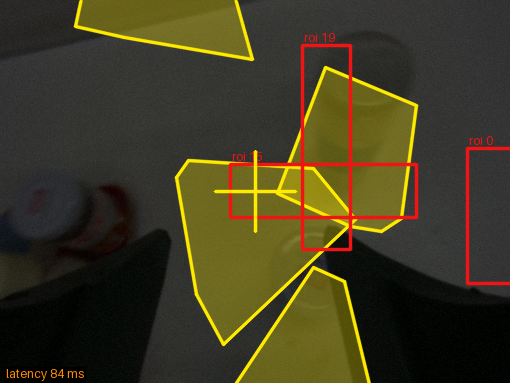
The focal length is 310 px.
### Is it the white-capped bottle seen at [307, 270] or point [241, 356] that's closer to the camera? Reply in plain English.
Of the white-capped bottle seen at [307, 270] and point [241, 356], the shallower in depth is the white-capped bottle seen at [307, 270].

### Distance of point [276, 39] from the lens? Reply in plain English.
The camera depth at point [276, 39] is 40.2 centimetres.

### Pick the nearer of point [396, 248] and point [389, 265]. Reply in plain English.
In the comparison between point [396, 248] and point [389, 265], the closer to the camera is point [389, 265].

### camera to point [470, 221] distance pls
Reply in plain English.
From where the picture was taken, point [470, 221] is about 29.2 centimetres away.

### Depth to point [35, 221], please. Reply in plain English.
The distance between the camera and point [35, 221] comes out to 26.0 centimetres.

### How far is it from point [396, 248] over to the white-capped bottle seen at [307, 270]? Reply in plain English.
Measured in 3D, the distance from point [396, 248] to the white-capped bottle seen at [307, 270] is 12.7 centimetres.

